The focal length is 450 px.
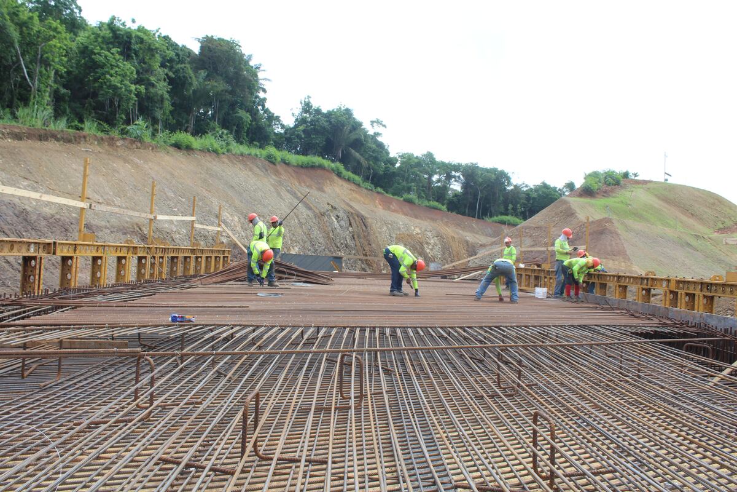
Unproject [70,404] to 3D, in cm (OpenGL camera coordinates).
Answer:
(-196, -104, -293)

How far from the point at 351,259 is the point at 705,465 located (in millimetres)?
24802

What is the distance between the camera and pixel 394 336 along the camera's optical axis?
5.08m

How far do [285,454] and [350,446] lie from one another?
0.38m

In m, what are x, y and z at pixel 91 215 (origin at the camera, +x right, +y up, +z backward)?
(-9.31, 1.02, -14.95)

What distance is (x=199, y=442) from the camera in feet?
7.51

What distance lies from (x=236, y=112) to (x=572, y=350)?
31.3m

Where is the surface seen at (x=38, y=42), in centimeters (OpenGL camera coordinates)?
(-1401, 866, -1894)

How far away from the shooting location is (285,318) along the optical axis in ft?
16.0

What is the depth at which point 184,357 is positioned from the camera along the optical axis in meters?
3.81

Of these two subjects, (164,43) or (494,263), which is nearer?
(494,263)

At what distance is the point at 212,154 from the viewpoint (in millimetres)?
25406

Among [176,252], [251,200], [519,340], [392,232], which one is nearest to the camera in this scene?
[519,340]

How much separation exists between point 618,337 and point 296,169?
92.4 ft

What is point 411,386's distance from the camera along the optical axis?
361 centimetres

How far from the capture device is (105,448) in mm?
2256

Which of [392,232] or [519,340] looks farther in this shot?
[392,232]

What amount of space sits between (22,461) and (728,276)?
849cm

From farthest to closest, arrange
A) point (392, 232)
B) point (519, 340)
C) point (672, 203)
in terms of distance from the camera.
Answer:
point (672, 203)
point (392, 232)
point (519, 340)

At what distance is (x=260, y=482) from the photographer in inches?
81.5

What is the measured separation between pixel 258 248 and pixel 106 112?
19.2 metres

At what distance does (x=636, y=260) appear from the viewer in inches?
880
